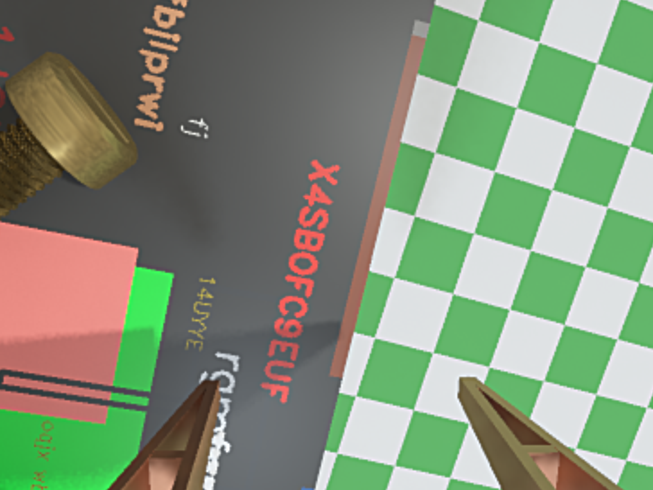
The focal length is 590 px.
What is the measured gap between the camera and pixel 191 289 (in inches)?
6.29

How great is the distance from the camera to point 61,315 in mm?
156

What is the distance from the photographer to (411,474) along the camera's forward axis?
181 mm

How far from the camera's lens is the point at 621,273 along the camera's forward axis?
18.0 cm

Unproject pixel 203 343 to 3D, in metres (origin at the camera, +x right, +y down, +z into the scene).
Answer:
(-0.034, 0.027, 0.163)

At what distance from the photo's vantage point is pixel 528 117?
0.547 feet

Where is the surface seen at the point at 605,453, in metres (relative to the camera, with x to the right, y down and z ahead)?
(0.088, 0.066, 0.191)

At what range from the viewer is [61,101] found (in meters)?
0.118

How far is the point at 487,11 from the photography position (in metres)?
0.160

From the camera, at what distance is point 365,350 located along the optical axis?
0.563 feet

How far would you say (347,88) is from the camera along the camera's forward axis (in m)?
0.157
